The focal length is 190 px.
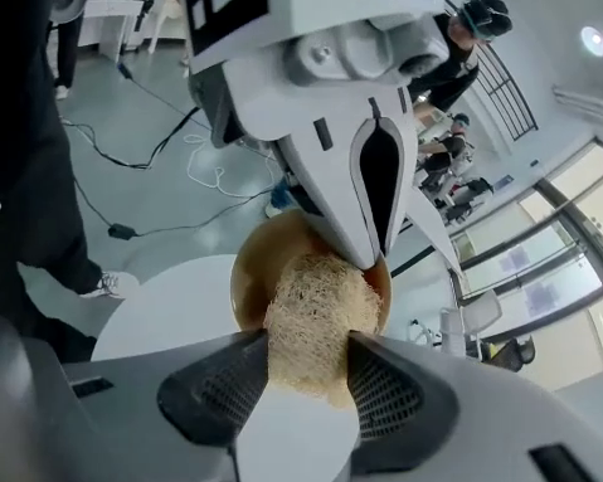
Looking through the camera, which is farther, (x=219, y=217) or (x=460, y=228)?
(x=460, y=228)

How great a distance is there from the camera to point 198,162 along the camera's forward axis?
1242 mm

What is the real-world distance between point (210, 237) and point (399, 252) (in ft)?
6.939

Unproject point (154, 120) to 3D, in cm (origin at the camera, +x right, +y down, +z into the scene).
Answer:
(-123.3, -98.9, 118.6)

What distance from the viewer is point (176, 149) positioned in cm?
118.4

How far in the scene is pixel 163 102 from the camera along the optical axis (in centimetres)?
130.4

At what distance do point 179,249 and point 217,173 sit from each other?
0.641 metres

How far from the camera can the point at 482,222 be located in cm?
291.4

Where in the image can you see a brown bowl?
[249,277]

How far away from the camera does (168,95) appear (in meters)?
1.378

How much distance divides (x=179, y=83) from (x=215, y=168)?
1.398 m

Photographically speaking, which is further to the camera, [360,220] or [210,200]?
[210,200]

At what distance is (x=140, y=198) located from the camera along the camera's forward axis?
0.919m

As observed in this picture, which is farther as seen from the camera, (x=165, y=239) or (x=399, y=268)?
(x=399, y=268)

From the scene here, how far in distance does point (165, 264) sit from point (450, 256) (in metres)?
1.591

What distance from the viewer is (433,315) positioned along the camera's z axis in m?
2.042

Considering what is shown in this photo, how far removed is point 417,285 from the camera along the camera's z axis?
212.3 cm

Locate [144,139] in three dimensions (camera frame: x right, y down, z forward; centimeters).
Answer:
(-118.1, -74.8, 107.9)
